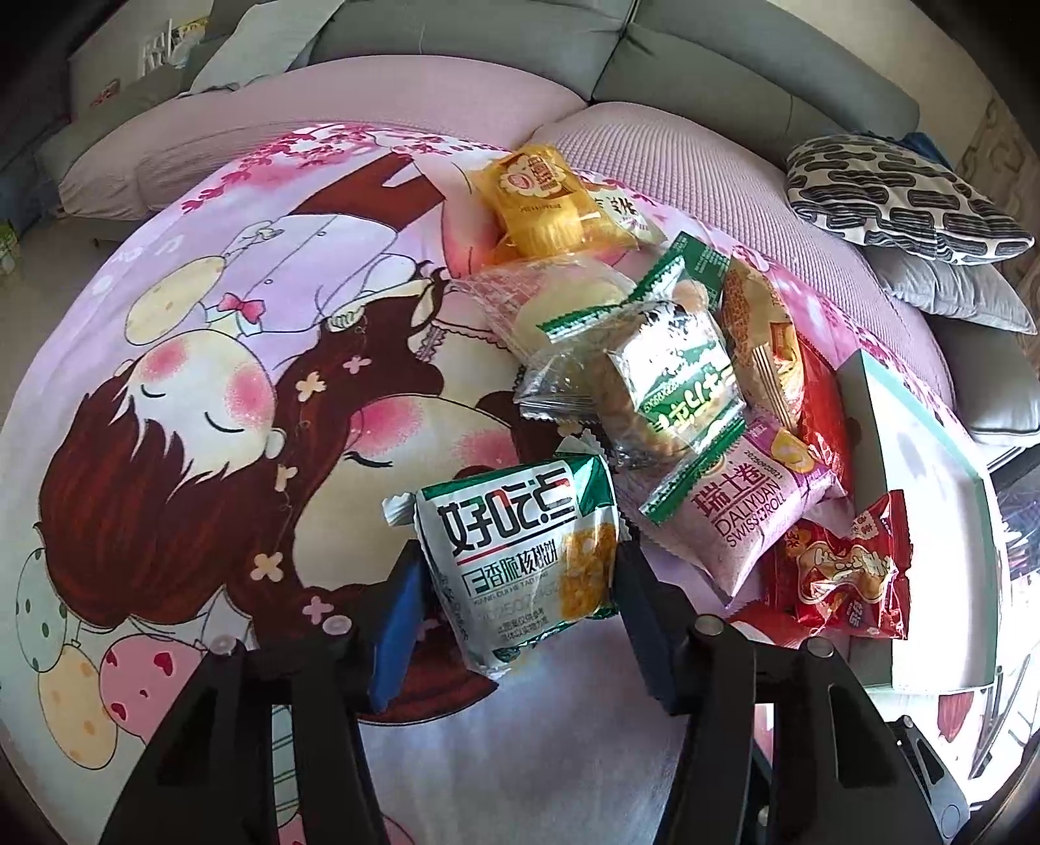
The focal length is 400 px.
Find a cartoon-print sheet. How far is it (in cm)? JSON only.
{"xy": [276, 362], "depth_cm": 14.8}
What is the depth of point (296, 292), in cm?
15.9
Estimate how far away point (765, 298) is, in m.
0.178
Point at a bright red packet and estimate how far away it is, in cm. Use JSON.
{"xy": [843, 570], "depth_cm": 11.3}
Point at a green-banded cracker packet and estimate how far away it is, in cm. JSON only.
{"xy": [521, 544], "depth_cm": 10.5}
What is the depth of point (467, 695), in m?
0.111
